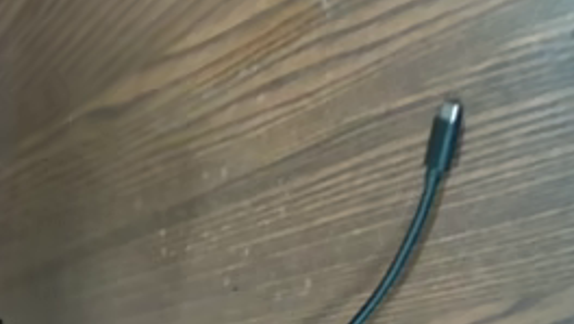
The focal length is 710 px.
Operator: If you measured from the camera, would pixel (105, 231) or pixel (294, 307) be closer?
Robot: pixel (294, 307)
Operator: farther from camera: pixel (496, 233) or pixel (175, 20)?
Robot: pixel (175, 20)
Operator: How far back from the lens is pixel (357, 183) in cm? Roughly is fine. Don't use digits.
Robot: thirty-one centimetres
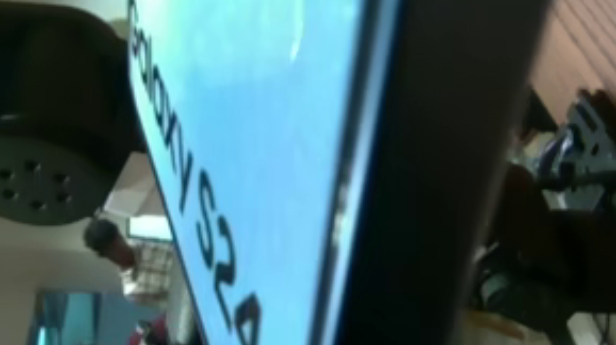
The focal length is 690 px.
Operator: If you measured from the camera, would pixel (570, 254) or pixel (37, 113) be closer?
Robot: pixel (37, 113)
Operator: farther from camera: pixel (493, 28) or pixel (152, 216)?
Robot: pixel (152, 216)
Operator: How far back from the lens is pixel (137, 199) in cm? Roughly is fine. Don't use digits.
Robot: thirty-four centimetres
